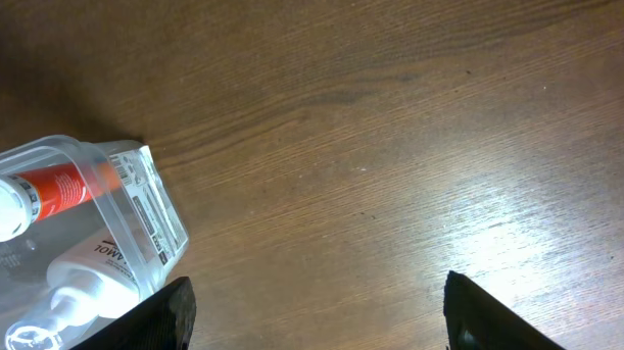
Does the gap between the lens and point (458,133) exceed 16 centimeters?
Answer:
Yes.
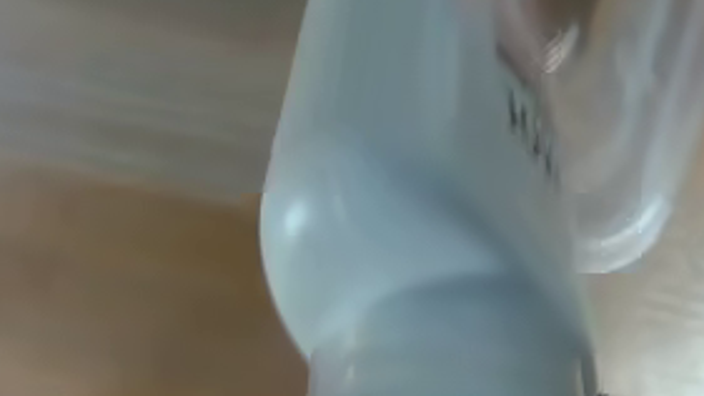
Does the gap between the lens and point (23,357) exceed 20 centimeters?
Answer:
Yes.
